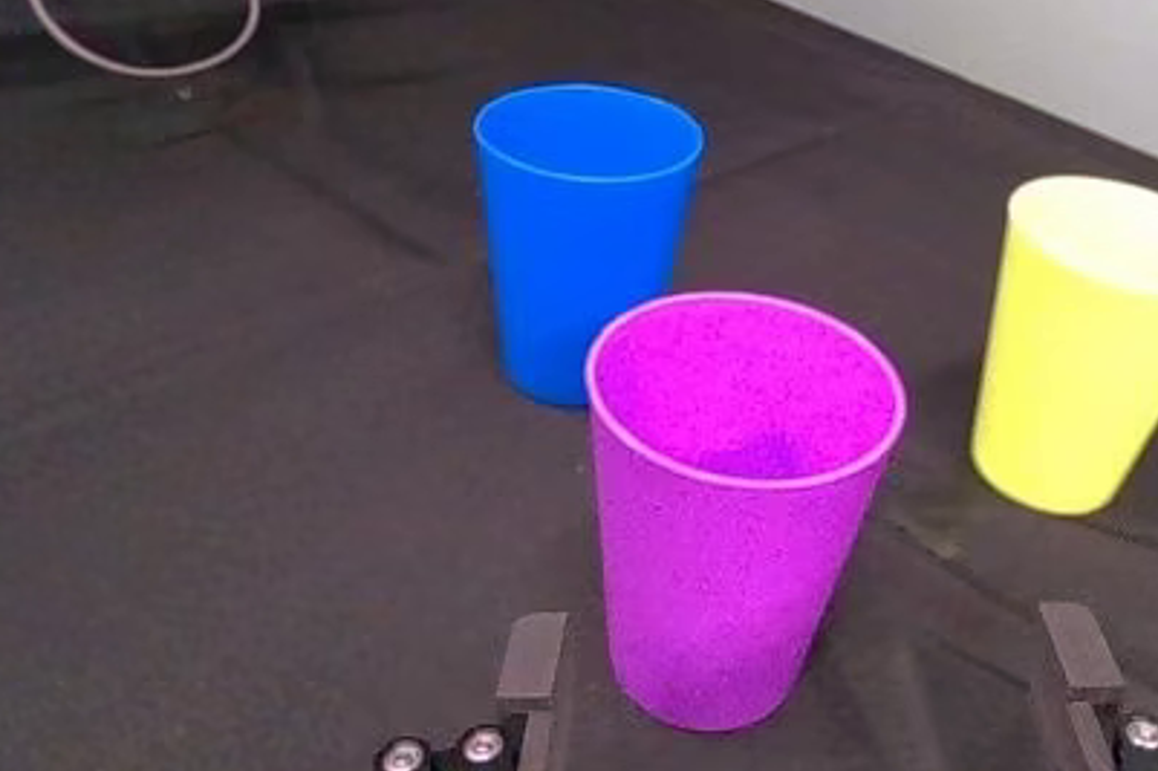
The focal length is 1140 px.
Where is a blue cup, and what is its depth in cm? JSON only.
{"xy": [613, 151], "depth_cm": 35.2}
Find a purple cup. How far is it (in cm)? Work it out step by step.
Position in the image: (749, 417)
Edges: (738, 293), (770, 710)
Apparent size = √((770 − 738)² + (710 − 293)²) = 418 px
Real size ≈ 9.2 cm
Depth = focal length × real size / apparent size = 1140 × 9.2 / 418 = 25.1 cm
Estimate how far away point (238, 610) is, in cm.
26.3
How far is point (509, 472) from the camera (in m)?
0.316
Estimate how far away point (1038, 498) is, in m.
0.325
